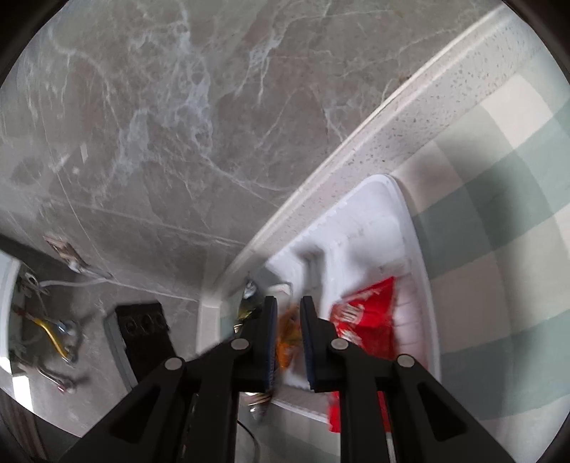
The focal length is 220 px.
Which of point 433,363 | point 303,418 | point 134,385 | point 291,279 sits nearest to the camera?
point 433,363

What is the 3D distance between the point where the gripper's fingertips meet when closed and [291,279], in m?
0.181

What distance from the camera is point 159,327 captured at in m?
0.210

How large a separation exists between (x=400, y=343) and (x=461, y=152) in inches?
6.03

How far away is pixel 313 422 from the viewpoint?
0.616ft

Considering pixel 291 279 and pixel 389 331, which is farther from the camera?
pixel 291 279

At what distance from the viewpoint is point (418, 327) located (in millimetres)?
130

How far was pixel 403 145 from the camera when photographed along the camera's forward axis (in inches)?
5.57

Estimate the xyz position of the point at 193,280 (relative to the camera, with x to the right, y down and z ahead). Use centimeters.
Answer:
(-22.3, 8.4, 48.9)

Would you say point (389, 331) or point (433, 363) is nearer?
point (433, 363)

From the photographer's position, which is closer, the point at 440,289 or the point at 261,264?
the point at 440,289

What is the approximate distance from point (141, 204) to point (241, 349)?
24.3 cm

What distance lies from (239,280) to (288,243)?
0.194 metres

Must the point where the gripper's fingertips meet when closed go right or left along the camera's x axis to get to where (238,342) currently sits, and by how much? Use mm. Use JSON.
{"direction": "left", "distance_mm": 21}

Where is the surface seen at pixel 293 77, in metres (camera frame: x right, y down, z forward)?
(0.005, -0.113, 0.114)

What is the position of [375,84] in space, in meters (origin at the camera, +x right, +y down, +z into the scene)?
(0.063, -0.114, 0.113)

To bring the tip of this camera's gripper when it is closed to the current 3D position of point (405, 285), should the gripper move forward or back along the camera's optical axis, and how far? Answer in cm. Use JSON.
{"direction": "forward", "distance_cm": 2.1}

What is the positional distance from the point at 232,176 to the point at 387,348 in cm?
20.5

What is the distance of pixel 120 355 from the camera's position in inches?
5.61

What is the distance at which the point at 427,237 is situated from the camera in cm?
14.0

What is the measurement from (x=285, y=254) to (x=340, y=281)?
0.290ft

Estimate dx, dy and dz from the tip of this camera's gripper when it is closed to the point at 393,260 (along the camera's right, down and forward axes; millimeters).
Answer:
(89, -24, 38)

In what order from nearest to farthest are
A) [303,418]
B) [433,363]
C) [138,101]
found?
[433,363], [138,101], [303,418]

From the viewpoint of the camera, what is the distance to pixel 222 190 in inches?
8.55

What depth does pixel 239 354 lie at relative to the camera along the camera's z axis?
0.073 m

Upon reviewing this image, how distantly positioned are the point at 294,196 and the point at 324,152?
0.064m

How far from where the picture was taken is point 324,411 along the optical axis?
150 millimetres
